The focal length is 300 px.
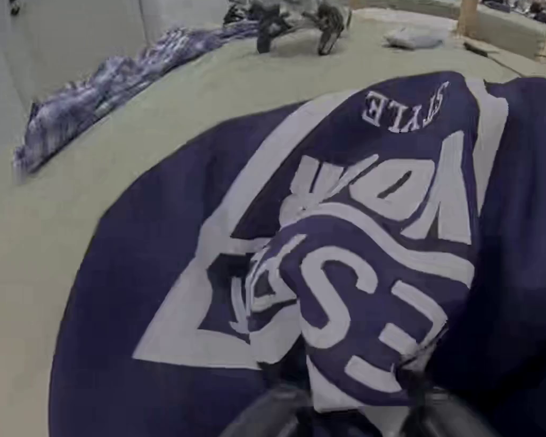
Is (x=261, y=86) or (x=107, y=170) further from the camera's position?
(x=261, y=86)

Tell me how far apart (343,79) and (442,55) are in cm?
27.0

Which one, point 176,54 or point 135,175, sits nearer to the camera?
point 135,175

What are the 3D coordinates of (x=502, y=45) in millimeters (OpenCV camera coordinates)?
(1172, -1048, 1190)

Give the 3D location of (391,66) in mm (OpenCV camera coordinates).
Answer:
(164, -239, 408)

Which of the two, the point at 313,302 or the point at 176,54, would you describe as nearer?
the point at 313,302

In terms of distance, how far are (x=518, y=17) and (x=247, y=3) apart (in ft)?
5.626

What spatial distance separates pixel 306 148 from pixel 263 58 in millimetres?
430

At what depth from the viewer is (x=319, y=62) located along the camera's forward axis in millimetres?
443

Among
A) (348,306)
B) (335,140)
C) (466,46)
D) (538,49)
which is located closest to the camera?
(348,306)

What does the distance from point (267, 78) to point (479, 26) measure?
1632 mm

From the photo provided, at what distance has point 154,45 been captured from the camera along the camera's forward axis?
638 mm

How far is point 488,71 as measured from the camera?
0.402 metres

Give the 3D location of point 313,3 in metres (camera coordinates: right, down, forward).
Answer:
(0.041, -0.372, 0.445)

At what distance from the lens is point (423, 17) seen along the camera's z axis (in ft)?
3.249

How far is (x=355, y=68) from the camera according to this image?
0.406m

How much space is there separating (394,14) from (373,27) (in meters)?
0.580

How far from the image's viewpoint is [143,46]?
1.660 metres

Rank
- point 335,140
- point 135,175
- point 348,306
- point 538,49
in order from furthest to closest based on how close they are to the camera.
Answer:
point 538,49
point 135,175
point 335,140
point 348,306

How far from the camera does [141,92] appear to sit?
1.538ft

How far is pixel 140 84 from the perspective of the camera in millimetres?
479

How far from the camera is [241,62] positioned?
0.488 metres

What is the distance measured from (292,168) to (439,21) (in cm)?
130.2
